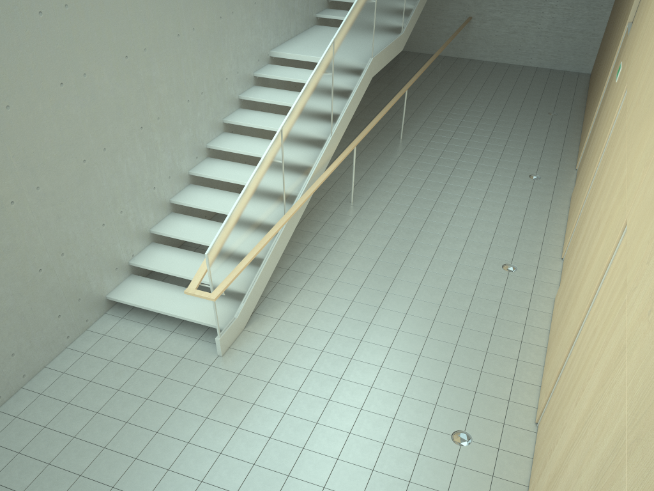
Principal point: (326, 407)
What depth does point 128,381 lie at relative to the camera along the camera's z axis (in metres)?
5.33

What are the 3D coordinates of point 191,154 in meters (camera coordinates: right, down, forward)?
(-1.70, -3.17, 6.78)

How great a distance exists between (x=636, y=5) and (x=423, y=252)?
4559mm

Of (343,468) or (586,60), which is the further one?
(586,60)

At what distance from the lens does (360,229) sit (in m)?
7.51

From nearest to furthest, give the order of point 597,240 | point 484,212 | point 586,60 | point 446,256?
1. point 597,240
2. point 446,256
3. point 484,212
4. point 586,60

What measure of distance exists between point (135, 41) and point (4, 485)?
14.5ft

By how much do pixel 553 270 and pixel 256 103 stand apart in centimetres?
486

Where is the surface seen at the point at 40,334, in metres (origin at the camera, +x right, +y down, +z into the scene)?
(-2.79, -0.71, 5.29)

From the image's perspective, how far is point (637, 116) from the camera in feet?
14.2

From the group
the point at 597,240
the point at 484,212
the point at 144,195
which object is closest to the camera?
the point at 597,240

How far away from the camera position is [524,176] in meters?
8.80

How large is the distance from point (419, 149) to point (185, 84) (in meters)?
4.61

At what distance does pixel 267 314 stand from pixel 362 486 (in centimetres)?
254

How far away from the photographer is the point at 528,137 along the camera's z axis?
32.7 feet

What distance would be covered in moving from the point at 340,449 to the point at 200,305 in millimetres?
2399

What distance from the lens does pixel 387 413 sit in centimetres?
510

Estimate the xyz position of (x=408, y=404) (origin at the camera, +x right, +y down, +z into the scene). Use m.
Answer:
(0.78, -0.04, 5.19)

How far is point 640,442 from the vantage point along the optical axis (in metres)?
2.05

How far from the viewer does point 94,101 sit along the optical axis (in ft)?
16.8

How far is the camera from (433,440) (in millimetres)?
4886

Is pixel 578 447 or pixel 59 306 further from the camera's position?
pixel 59 306

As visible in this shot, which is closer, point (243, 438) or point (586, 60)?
point (243, 438)
